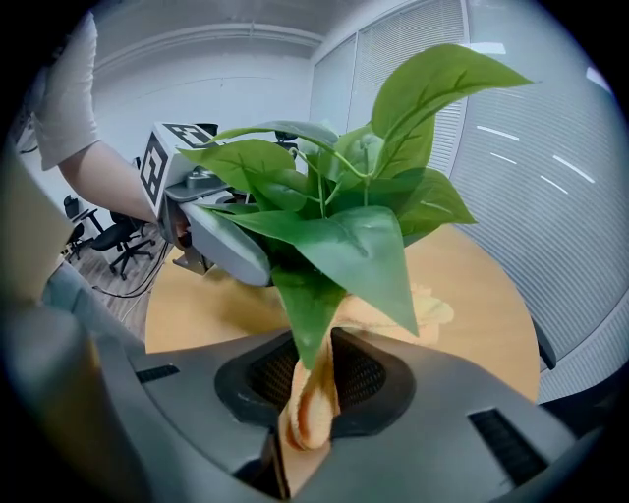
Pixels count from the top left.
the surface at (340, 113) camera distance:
122.8 centimeters
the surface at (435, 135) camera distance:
58.3 centimeters
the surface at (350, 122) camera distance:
115.2 centimeters
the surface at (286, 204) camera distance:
10.0 centimeters
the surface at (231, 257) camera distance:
8.5 centimeters
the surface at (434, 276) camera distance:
26.3 centimeters
